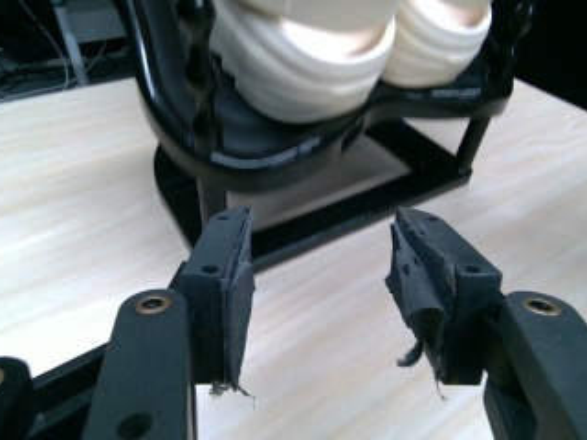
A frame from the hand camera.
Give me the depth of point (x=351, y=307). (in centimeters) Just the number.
27.3
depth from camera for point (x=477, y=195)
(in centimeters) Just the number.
37.1
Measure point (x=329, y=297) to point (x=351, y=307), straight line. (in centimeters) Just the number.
1.6
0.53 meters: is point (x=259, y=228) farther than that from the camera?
No
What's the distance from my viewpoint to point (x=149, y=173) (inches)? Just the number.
14.3
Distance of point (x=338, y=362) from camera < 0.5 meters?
Yes
